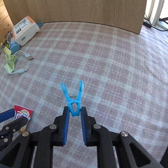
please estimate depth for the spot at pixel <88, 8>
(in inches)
About 7.2 inches from the camera.
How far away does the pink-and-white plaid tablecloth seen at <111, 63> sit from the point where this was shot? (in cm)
It's about 17.2 centimetres away.
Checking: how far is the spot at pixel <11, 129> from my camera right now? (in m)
0.104 metres.
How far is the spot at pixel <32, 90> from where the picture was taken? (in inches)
That's 6.8 inches.
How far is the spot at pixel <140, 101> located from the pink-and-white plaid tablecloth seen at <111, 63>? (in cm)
Straight line: 9.1 centimetres.
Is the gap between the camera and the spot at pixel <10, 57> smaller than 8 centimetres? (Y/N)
N.
